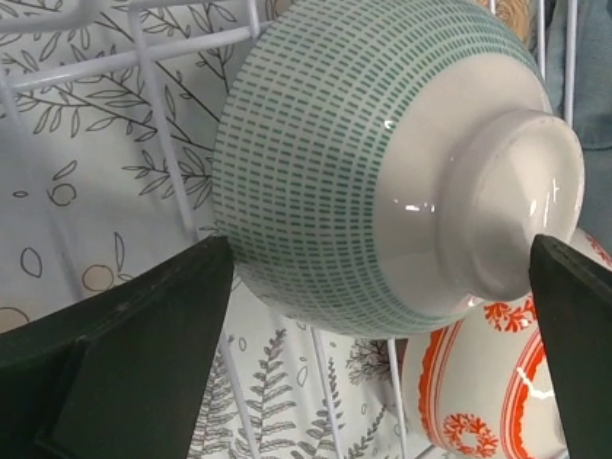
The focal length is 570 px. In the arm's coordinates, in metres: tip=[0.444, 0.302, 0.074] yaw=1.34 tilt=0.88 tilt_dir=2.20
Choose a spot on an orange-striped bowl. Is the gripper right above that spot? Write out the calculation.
Orange-striped bowl: pixel (477, 386)
Going straight down, the gripper lands at: (379, 248)
Offset right in the picture ≈ 0.048 m
Offset up in the picture ≈ -0.065 m
Picture right, in the arm's axes = (cos(yaw), sin(yaw)) = (cos(1.34), sin(1.34)) = (0.229, 0.973)
Picture up, in the arm's axes = (-sin(yaw), cos(yaw)) = (-0.973, 0.229)
Move = offset right * picture right + offset up * picture up = 0.048 * (0.229, 0.973) + (-0.065) * (-0.973, 0.229) = (0.074, 0.032) m
New position = tip + move = (0.444, 0.302) + (0.074, 0.032) = (0.518, 0.334) m
Distance to move = sqrt(0.074^2 + 0.032^2) = 0.081 m
Lined up (within 0.02 m)? 0.081 >= 0.02, so no
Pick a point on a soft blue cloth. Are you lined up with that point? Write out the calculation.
Soft blue cloth: pixel (606, 75)
Going straight down, the gripper lands at: (379, 248)
Offset right in the picture ≈ 0.136 m
Offset up in the picture ≈ 0.038 m
Picture right, in the arm's axes = (cos(yaw), sin(yaw)) = (cos(1.34), sin(1.34)) = (0.229, 0.973)
Picture up, in the arm's axes = (-sin(yaw), cos(yaw)) = (-0.973, 0.229)
Move = offset right * picture right + offset up * picture up = 0.136 * (0.229, 0.973) + 0.038 * (-0.973, 0.229) = (-0.006, 0.141) m
New position = tip + move = (0.444, 0.302) + (-0.006, 0.141) = (0.438, 0.443) m
Distance to move = sqrt((-0.006)^2 + 0.141^2) = 0.141 m
Lined up (within 0.02 m)? 0.141 >= 0.02, so no
